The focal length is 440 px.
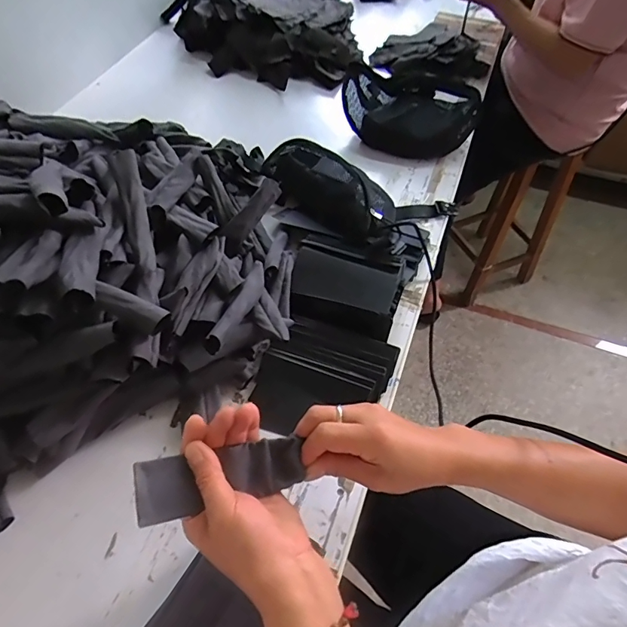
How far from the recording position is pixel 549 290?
164.6 centimetres

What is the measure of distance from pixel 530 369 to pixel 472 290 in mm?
347

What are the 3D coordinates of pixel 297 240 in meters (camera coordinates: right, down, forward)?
(-0.027, -0.120, 0.727)

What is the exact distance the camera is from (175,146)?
0.725 metres

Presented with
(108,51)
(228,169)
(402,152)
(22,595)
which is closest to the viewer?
(22,595)

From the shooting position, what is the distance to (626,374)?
1.516m

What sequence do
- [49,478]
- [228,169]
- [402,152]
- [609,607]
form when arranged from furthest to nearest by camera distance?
[402,152] > [228,169] > [49,478] > [609,607]

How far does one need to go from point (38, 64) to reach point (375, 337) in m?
1.233

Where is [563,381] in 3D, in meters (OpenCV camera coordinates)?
(0.873, 0.238, 1.534)

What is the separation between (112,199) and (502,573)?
1.882 feet

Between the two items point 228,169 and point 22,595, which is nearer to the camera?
point 22,595

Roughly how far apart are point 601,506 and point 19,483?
0.604m

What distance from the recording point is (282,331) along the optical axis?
54.8 cm

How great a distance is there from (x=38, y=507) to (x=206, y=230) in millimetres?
382

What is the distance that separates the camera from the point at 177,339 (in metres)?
0.538

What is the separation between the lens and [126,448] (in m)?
0.546

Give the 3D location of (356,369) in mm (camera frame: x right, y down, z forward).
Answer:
(56, 74, 579)

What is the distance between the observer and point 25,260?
0.408m

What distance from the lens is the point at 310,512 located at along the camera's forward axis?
506 mm

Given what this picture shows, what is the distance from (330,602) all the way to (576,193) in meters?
2.085

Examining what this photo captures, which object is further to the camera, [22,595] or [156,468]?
[22,595]

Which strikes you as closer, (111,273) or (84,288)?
(84,288)

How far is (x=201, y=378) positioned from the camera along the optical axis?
0.554 meters
